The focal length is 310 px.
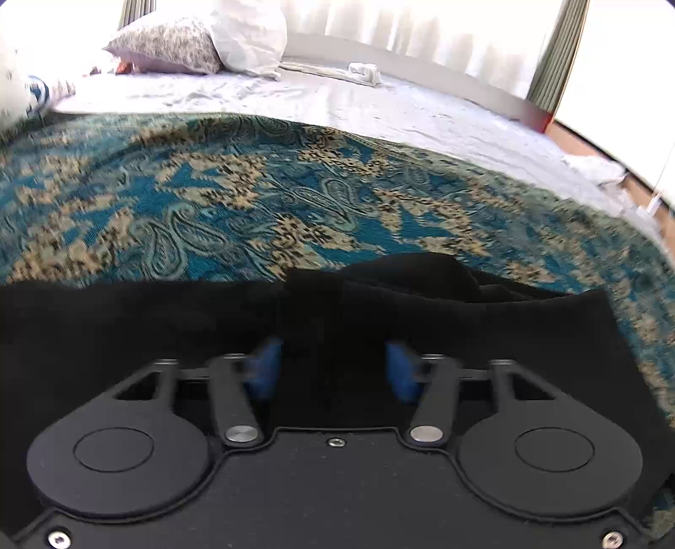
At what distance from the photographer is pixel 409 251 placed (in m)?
0.270

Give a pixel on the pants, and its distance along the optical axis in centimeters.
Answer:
[126, 321], 13.6 centimeters

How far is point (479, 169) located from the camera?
508 mm

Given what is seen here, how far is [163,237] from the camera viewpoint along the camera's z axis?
218 millimetres

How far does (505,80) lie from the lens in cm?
132.6

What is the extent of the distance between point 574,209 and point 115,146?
763mm

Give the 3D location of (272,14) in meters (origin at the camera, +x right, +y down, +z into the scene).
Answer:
(-0.217, -0.846, 0.800)

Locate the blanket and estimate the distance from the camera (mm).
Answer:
(252, 190), 288 mm

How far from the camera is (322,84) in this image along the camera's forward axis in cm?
82.7

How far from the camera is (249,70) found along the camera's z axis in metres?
0.780

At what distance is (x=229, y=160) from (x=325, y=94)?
500 mm

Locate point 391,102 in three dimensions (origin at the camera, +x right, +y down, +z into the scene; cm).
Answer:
(15.9, -47.3, 82.0)

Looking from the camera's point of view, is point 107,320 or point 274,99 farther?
point 274,99

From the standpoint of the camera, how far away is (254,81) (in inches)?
28.39

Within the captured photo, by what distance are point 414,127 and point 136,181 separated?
1.887 ft

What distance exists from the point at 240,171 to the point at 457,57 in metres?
1.552

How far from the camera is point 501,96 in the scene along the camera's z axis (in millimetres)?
1387

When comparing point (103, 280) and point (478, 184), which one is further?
point (478, 184)

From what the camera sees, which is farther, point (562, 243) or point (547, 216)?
point (547, 216)
